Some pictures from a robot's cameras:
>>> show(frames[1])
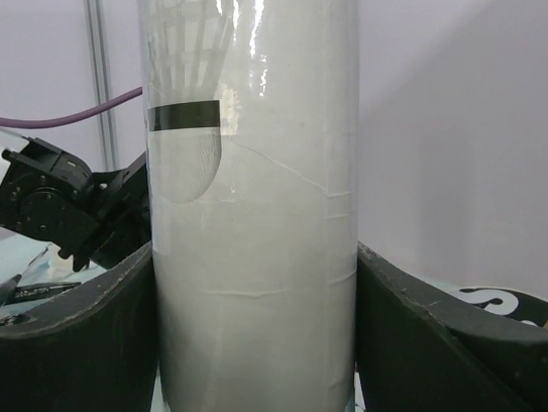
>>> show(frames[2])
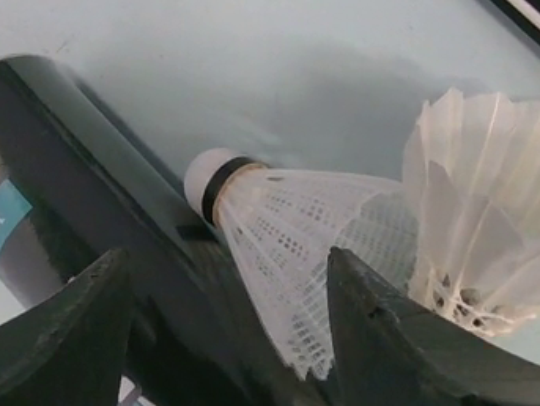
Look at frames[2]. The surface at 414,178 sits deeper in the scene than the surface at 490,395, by 0.095 m.
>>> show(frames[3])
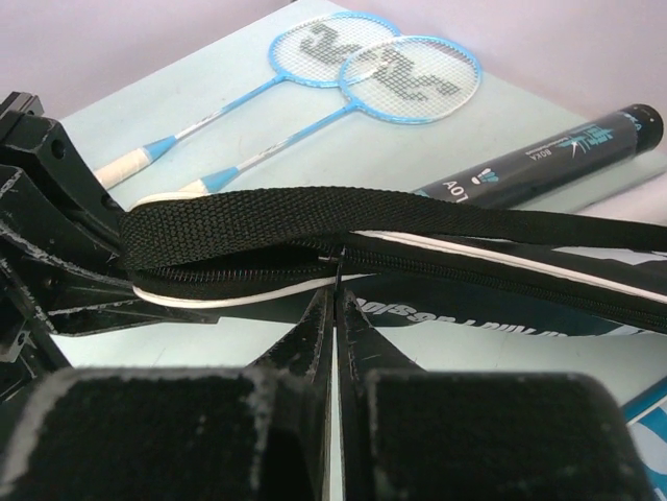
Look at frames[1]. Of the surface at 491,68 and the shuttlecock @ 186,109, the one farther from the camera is the surface at 491,68.
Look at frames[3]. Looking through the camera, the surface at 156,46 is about 0.694 m away.
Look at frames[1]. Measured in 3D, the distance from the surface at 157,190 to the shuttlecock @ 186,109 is 0.023 m.
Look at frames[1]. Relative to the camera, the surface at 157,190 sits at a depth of 0.102 m.
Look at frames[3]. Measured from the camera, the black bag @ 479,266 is 0.152 m away.
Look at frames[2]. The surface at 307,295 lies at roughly 0.164 m from the camera.
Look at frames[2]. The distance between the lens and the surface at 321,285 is 0.163 m.
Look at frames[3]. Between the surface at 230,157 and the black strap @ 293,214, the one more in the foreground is the black strap @ 293,214.
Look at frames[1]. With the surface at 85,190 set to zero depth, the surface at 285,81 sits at -0.227 m.
